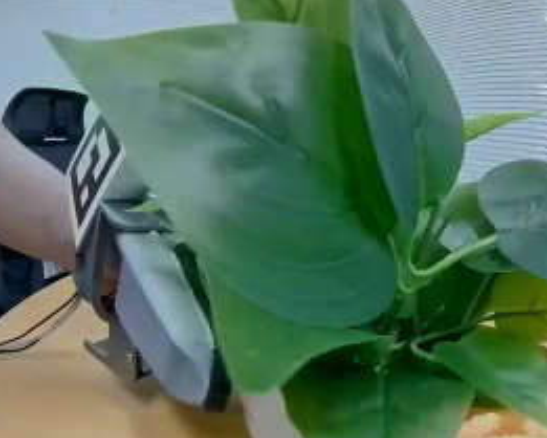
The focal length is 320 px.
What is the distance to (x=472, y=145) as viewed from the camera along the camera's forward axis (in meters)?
0.96

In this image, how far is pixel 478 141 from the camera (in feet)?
3.08

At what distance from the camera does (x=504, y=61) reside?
0.87 m

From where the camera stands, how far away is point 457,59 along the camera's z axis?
106.3 centimetres

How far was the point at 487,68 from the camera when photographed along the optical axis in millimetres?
935

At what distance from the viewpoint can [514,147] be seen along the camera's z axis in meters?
0.81
